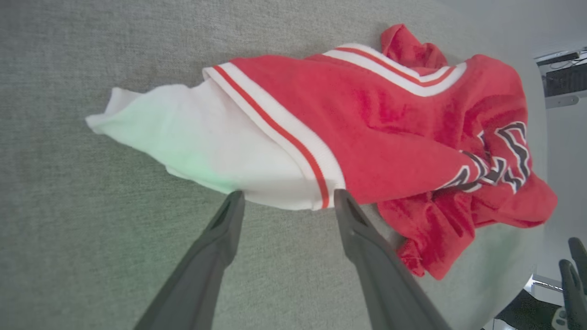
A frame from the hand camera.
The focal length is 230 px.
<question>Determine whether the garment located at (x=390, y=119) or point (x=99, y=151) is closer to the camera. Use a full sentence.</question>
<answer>Measured from the camera, the closer of the garment located at (x=390, y=119) and point (x=99, y=151) is point (x=99, y=151).</answer>
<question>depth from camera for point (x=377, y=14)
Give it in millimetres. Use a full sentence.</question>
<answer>From the viewpoint of this photo, point (x=377, y=14) is 220 mm away.</answer>
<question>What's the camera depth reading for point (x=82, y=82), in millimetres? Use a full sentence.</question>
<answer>As far as I can tell, point (x=82, y=82) is 114 mm from the camera.</answer>
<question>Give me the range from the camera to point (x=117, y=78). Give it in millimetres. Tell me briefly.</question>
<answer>The camera sees point (x=117, y=78) at a depth of 122 mm.</answer>
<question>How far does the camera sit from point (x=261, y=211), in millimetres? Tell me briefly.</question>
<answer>The camera depth at point (x=261, y=211) is 157 mm.</answer>
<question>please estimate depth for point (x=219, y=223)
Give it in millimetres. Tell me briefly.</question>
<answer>The camera depth at point (x=219, y=223) is 83 mm.</answer>
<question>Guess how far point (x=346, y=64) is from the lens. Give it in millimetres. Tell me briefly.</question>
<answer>The distance from the camera to point (x=346, y=64) is 154 mm.</answer>
